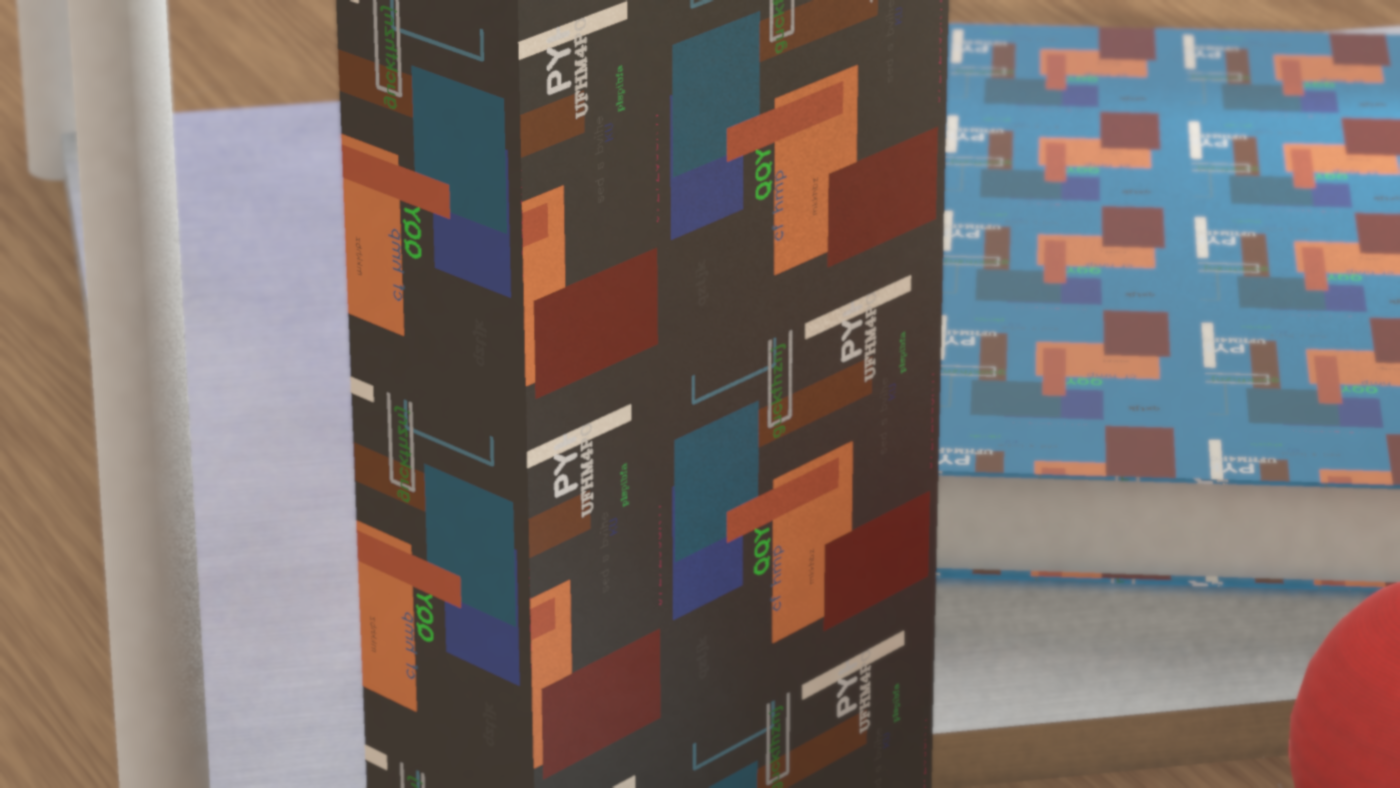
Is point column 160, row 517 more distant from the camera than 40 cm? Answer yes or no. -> yes
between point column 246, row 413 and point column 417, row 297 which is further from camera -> point column 246, row 413
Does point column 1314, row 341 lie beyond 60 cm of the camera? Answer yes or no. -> yes
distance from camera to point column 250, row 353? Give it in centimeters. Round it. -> 93
